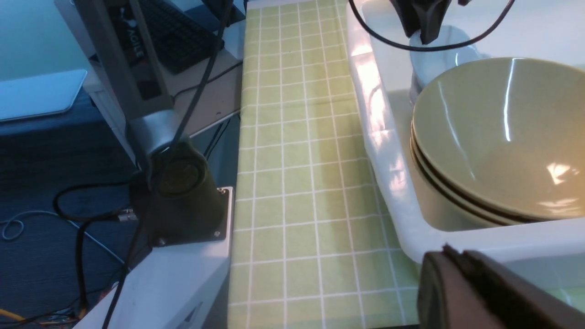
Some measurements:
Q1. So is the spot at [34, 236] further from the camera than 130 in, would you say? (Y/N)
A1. N

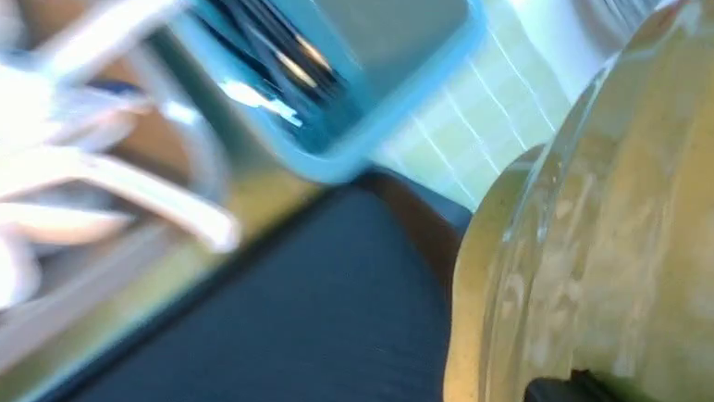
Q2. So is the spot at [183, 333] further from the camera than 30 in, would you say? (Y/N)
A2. N

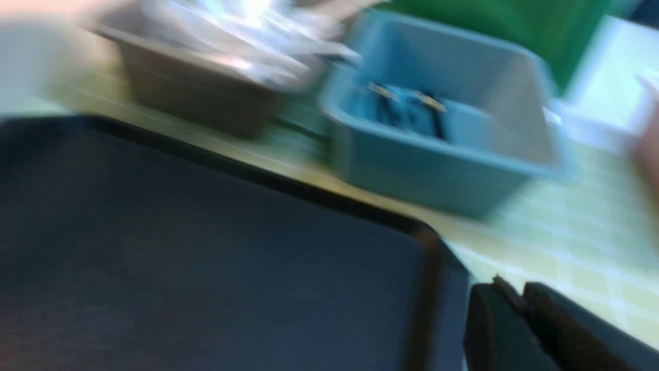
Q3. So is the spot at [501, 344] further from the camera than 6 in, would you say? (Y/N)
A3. N

